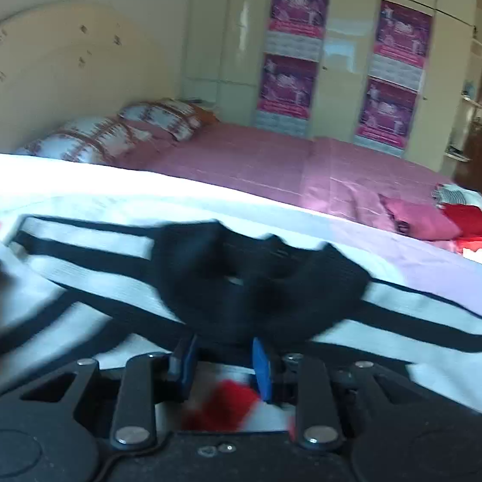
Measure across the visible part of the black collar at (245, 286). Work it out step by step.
True span ≈ 13.5 cm
Edge pixels: (150, 268), (352, 308)
Apparent span = sqrt((352 - 150)^2 + (308 - 268)^2) = 206 px
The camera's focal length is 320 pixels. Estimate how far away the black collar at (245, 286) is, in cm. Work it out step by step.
Depth = focal length * true span / apparent span = 320 * 13.5 / 206 = 21.0 cm
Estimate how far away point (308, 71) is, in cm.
190.1
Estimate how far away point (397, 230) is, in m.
0.856
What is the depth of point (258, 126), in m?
2.236
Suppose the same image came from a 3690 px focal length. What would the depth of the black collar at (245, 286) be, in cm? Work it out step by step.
Depth = focal length * true span / apparent span = 3690 * 13.5 / 206 = 241.8 cm
